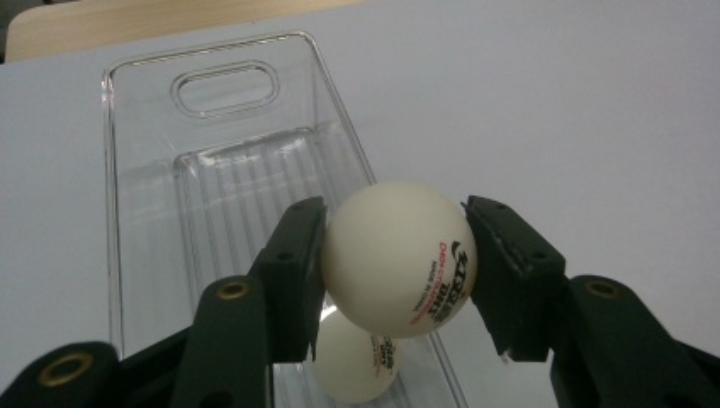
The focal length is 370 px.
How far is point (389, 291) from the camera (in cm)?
7.9
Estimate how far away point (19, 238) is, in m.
0.209
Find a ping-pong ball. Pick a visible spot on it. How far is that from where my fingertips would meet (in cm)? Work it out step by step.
Where the fingertips would meet: pixel (391, 228), depth ≈ 11.4 cm
Ping-pong ball: pixel (398, 252), depth ≈ 7.8 cm
Ahead = object depth - fingertip depth = 7.8 - 11.4 = -3.6 cm
Right of the fingertips ≈ -0.2 cm
Down from the fingertips ≈ 0.3 cm
Distance = √(ahead² + right² + down²) = √((-3.6)² + (-0.2)² + 0.3²) = 3.6 cm
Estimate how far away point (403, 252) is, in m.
0.077
